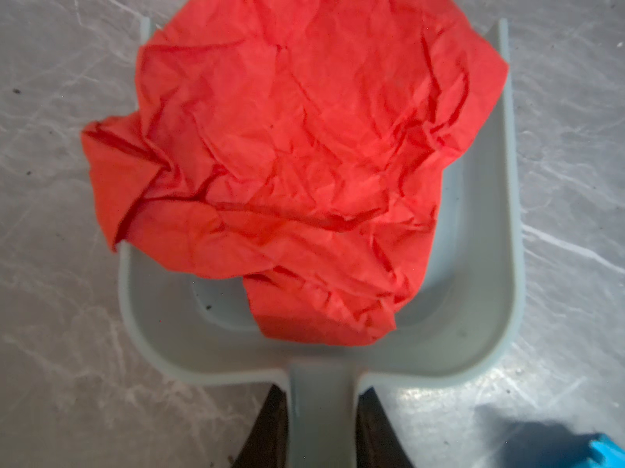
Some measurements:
camera proximity the spot at (531,44) vs the spot at (122,162) = The spot at (122,162)
measured depth of the spot at (377,228) = 0.08 metres
the spot at (531,44) / the spot at (293,161) distance = 0.11 metres
the spot at (293,161) z distance from camera = 0.08 metres
depth to the spot at (601,364) = 0.10 metres
viewer distance to the spot at (325,387) = 0.08 metres
